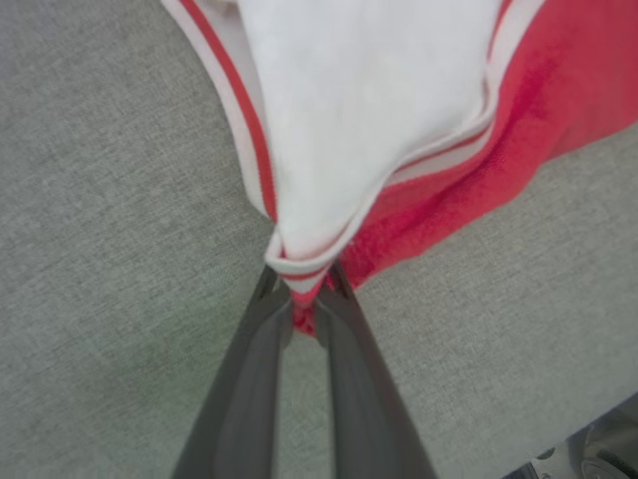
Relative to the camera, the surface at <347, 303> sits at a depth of 8.2 cm.
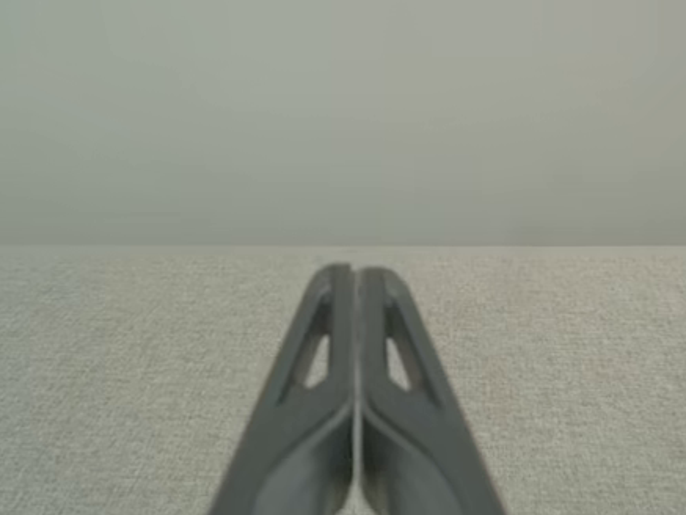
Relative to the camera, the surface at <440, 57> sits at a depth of 63.4 cm.
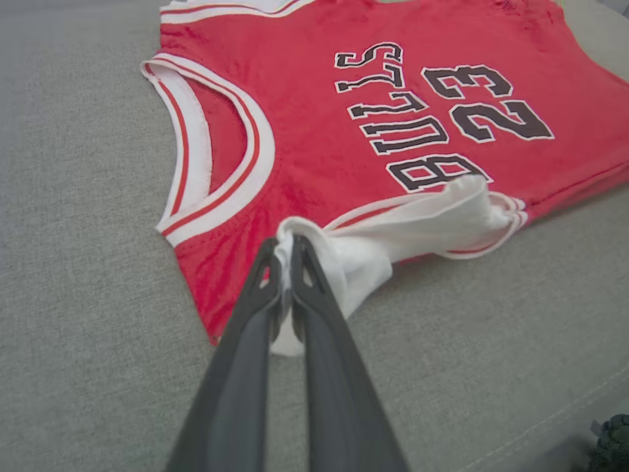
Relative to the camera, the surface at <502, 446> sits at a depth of 17.5 cm.
